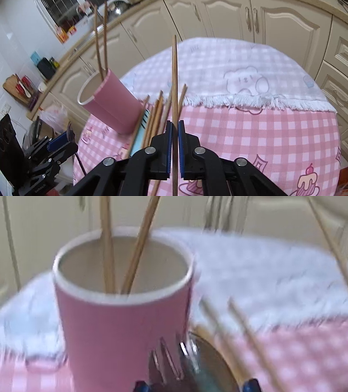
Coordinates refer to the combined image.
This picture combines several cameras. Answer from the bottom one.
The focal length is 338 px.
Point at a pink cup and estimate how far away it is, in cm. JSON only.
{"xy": [122, 317], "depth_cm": 16.0}
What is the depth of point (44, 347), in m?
0.264
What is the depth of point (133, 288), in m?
0.224
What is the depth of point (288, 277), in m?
0.395
